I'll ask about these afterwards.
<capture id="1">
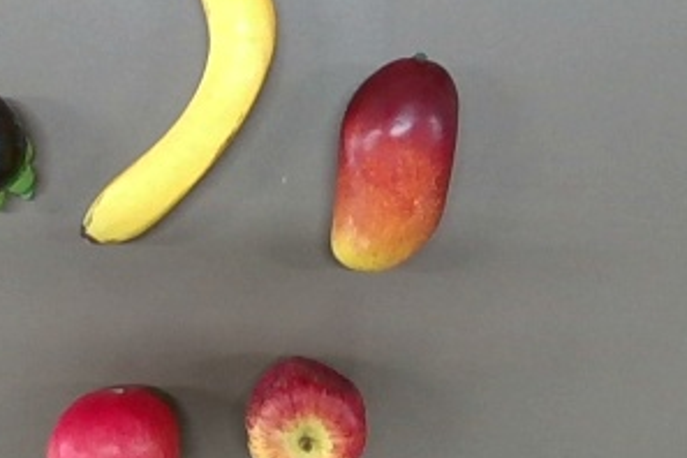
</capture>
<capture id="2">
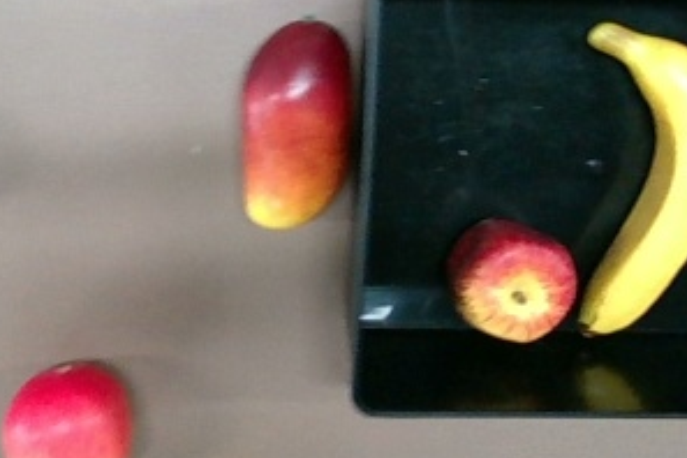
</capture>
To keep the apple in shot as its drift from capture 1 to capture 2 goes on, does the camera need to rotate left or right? right
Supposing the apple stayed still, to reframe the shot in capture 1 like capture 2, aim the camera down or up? down
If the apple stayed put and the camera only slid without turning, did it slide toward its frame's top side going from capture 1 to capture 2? no
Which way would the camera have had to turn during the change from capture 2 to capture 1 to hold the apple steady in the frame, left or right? left
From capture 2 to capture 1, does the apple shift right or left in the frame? left
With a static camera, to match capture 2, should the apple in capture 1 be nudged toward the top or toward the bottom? toward the top
